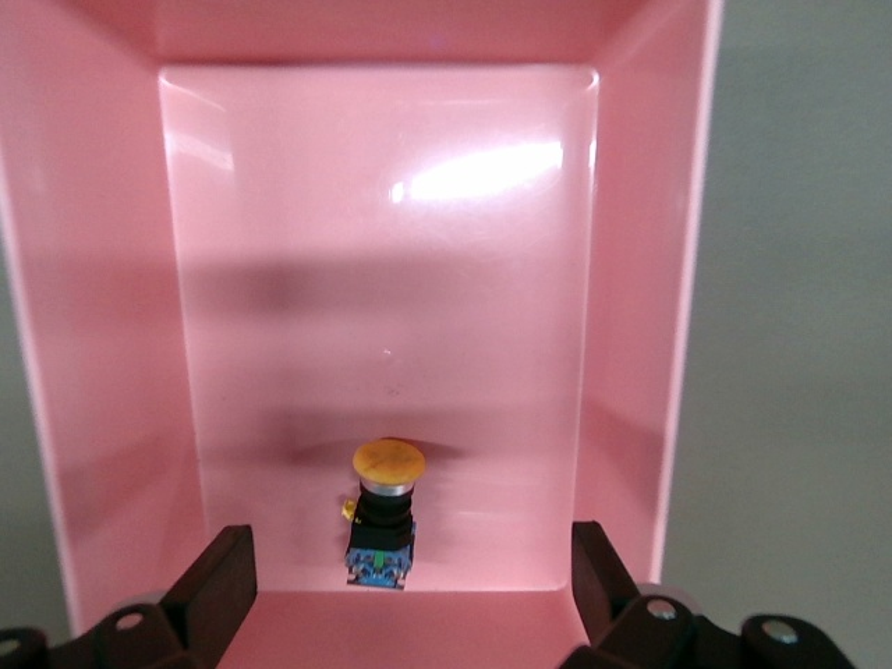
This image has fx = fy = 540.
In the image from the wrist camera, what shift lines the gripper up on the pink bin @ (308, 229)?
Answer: 0.060 m to the left, 0.101 m up
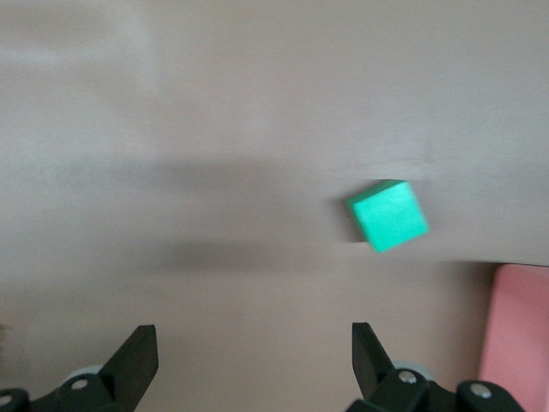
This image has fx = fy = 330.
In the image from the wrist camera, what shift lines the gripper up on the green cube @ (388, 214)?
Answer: 0.106 m to the right, 0.040 m up
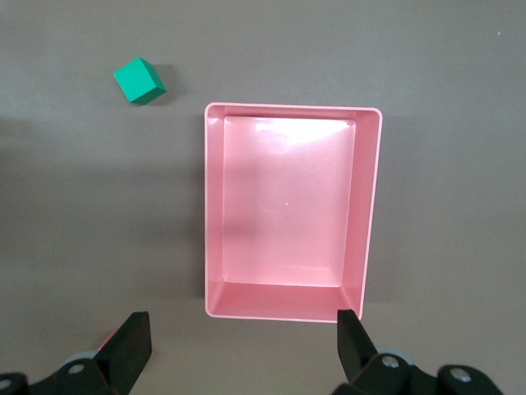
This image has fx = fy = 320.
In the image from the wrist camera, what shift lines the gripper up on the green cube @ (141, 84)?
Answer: 0.169 m to the left, 0.192 m up
